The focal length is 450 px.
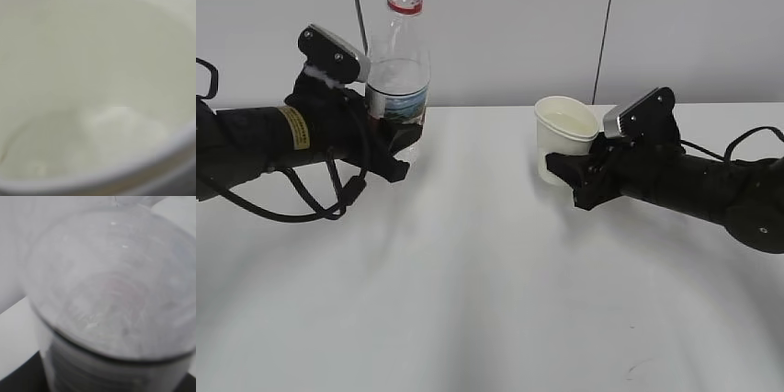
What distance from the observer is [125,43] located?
12.2 cm

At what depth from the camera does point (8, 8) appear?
4.25 inches

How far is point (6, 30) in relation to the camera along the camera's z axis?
0.110 m

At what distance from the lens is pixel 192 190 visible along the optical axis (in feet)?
0.350

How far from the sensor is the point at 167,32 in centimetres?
11.3

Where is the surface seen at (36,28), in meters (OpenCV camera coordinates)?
(-0.016, -0.018, 0.117)

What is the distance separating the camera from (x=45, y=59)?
4.90 inches

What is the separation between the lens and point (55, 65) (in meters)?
0.127

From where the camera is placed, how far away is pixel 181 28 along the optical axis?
109mm

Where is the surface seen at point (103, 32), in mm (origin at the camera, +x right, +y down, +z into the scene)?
(2, -18, 122)

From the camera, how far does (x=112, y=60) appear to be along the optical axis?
12.8 centimetres
